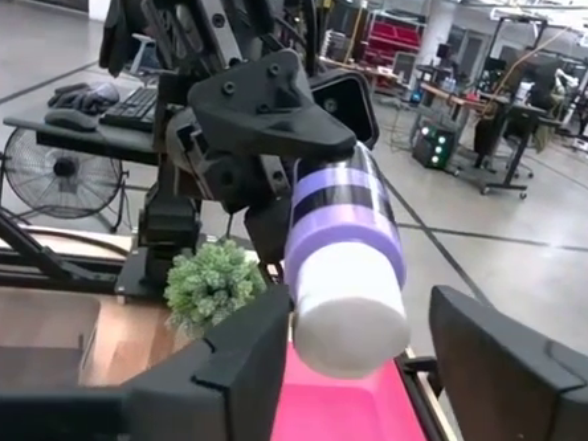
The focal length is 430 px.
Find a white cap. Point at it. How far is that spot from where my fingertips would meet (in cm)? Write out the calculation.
Where the fingertips would meet: at (363, 302), depth ≈ 10.9 cm
White cap: at (351, 326), depth ≈ 9.6 cm
Ahead = object depth − fingertip depth = 9.6 − 10.9 = -1.3 cm
Right of the fingertips ≈ -0.4 cm
Down from the fingertips ≈ 0.3 cm
Distance = √(ahead² + right² + down²) = √((-1.3)² + (-0.4)² + 0.3²) = 1.4 cm
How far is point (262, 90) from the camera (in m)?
0.20
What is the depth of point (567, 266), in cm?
361.9
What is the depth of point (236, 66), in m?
0.20
